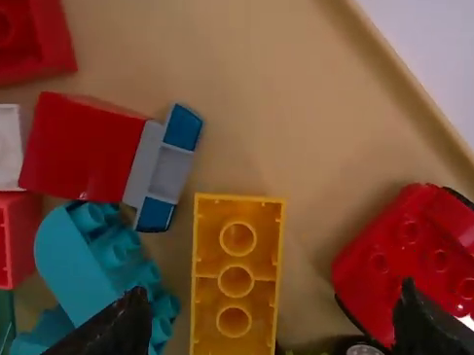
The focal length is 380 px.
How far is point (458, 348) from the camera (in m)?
0.065
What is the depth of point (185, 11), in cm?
14.2
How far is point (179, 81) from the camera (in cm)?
14.7
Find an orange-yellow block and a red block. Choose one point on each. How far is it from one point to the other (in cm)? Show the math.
Orange-yellow block: pixel (237, 229), depth ≈ 13.6 cm
Red block: pixel (10, 37), depth ≈ 12.0 cm
Offset in the image plane ≈ 9.5 cm
Depth offset = 13.6 − 12.0 = 1.6 cm
Straight-line distance = √(offset in the image plane² + depth offset²) = √(9.5² + 1.6²) = 9.6 cm
